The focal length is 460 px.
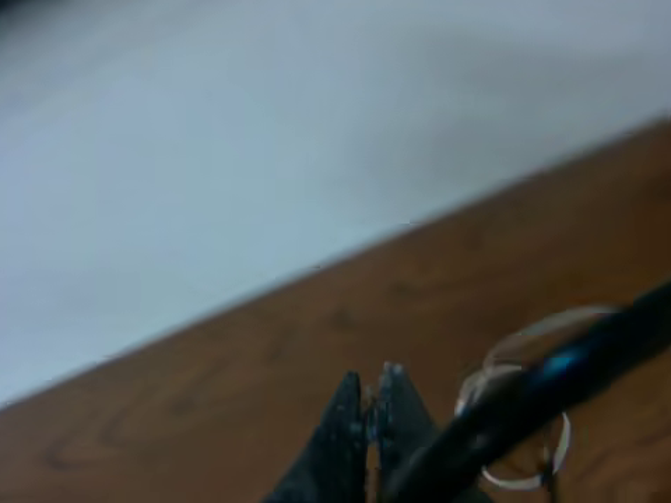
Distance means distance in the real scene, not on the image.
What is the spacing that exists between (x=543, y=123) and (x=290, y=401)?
0.430 metres

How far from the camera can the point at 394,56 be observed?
38.9cm

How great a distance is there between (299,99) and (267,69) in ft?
0.133

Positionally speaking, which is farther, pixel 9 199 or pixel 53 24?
pixel 9 199

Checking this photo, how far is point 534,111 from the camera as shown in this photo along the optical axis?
1.562 ft

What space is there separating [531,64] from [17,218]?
1.670ft

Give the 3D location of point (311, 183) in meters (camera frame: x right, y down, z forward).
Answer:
(-0.025, -0.073, 0.488)

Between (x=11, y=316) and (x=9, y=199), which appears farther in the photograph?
(x=11, y=316)

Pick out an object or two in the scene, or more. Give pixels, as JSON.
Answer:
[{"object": "black cable", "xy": [589, 355]}]

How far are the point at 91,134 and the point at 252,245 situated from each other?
21.0 cm

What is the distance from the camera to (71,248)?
0.482 metres

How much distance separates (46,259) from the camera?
1.593 feet

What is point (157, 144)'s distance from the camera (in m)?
0.411

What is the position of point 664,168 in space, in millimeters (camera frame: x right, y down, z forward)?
(381, -96, 500)

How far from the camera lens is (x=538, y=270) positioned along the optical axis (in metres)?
0.499

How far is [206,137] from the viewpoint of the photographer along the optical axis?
41.5cm

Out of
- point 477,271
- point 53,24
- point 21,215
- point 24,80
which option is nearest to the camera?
point 53,24

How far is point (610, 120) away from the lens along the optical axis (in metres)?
0.516
